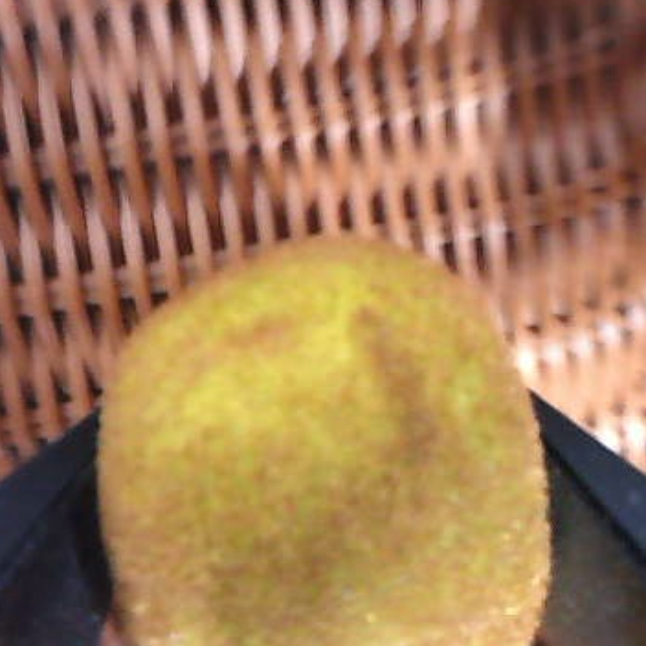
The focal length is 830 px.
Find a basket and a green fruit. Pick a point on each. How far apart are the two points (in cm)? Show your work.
Basket: pixel (28, 101), depth: about 13.6 cm
Green fruit: pixel (322, 468), depth: about 8.0 cm
Offset across the image: about 6.4 cm
Depth offset = 13.6 - 8.0 = 5.6 cm
Distance = sqrt(offset across the image^2 + depth offset^2) = sqrt(6.4^2 + 5.6^2) = 8.5 cm
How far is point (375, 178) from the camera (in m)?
0.142
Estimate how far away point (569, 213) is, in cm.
14.5
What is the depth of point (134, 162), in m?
0.139
